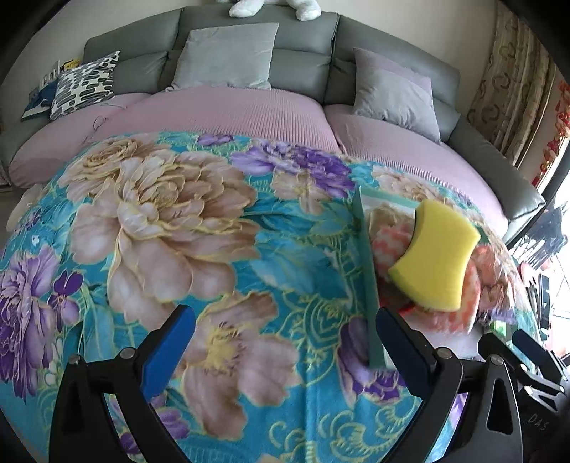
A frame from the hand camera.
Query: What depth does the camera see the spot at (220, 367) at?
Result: 15 cm.
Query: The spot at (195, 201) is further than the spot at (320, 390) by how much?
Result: 10 cm.
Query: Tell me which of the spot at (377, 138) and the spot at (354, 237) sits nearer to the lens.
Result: The spot at (354, 237).
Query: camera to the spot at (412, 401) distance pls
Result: 14 cm.
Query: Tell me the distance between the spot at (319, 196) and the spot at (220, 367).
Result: 24 cm.
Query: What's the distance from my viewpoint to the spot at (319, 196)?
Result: 30 cm.
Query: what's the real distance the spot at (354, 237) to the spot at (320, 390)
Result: 18 cm.
